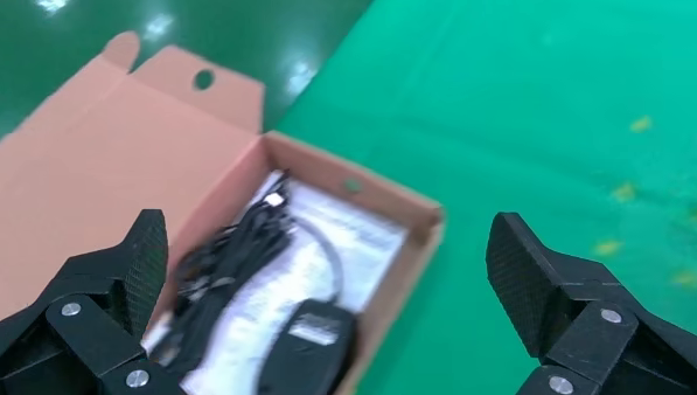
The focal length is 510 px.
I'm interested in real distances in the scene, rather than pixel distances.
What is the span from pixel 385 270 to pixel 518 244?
27.5cm

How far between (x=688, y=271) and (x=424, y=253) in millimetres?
186

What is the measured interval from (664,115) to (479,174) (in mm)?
168

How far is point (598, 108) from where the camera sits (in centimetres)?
47.2

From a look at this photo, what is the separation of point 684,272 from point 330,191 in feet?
0.88

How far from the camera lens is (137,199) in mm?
436

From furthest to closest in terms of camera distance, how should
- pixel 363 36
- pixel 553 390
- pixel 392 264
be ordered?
pixel 363 36
pixel 392 264
pixel 553 390

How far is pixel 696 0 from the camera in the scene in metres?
0.53

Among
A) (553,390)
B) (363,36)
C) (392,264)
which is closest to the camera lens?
(553,390)

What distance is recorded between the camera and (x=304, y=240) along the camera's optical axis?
430mm

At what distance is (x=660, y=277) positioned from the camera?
387mm

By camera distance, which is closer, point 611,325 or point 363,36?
point 611,325

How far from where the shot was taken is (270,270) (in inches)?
16.43

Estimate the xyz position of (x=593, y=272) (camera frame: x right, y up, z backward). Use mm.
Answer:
(59, -18, -128)

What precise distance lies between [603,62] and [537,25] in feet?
0.25

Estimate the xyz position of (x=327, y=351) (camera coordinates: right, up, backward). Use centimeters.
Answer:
(-1.5, -10.7, -35.5)

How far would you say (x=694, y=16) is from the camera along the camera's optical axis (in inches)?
20.43

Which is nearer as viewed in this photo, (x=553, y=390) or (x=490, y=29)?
(x=553, y=390)

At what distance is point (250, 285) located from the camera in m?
0.41

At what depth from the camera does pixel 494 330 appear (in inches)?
14.87

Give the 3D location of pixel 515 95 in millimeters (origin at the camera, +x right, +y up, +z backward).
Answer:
(154, 95, -490)

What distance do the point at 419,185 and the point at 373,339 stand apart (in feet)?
0.47
